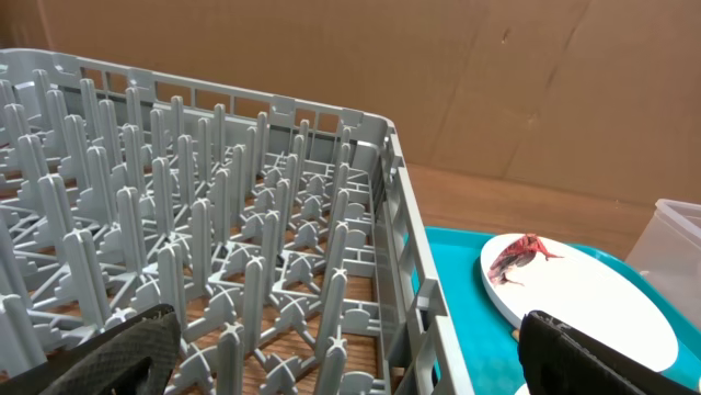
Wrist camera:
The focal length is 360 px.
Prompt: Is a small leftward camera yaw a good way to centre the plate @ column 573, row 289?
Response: no

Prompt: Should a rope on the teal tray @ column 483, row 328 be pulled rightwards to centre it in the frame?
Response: no

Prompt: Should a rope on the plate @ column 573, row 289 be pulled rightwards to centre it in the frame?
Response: no

